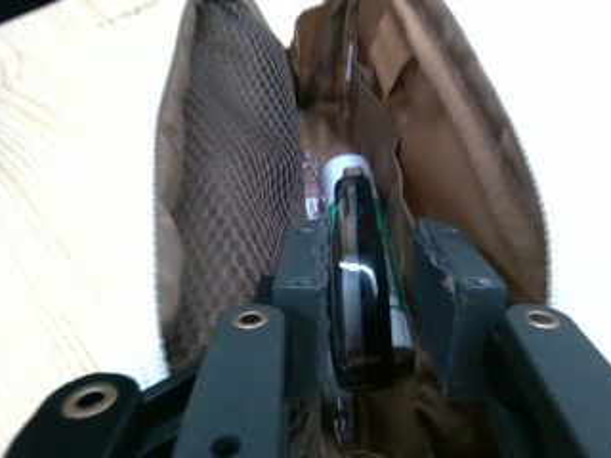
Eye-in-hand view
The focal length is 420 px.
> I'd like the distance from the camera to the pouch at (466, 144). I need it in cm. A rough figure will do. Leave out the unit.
11
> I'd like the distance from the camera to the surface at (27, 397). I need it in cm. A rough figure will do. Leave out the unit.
18
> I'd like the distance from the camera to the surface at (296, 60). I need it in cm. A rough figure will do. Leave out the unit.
22
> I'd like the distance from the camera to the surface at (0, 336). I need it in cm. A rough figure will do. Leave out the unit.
20
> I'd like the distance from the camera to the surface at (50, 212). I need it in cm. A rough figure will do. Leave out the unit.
24
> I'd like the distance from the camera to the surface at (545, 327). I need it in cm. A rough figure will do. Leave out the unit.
6
